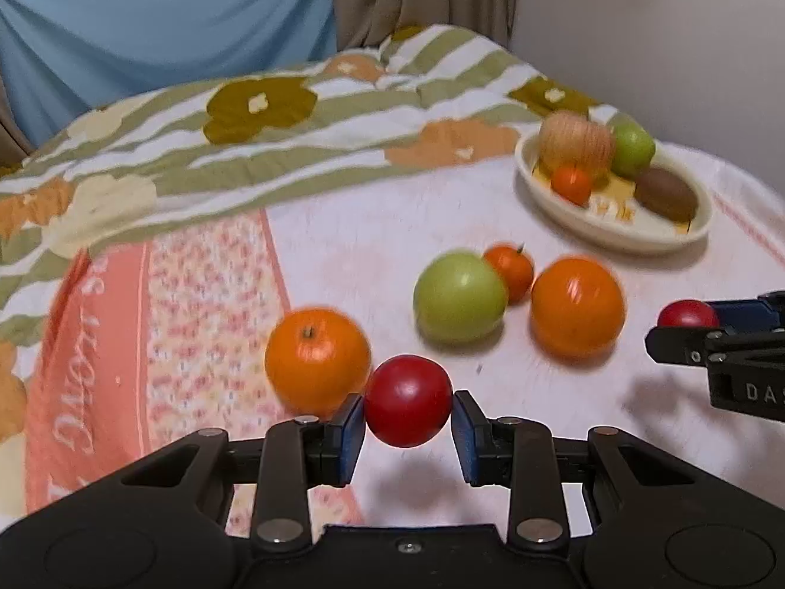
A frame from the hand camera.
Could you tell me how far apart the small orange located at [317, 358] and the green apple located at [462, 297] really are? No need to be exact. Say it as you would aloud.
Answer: three inches
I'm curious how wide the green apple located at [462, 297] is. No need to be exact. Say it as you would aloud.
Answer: two inches
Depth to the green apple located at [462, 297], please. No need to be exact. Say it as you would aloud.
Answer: ten inches
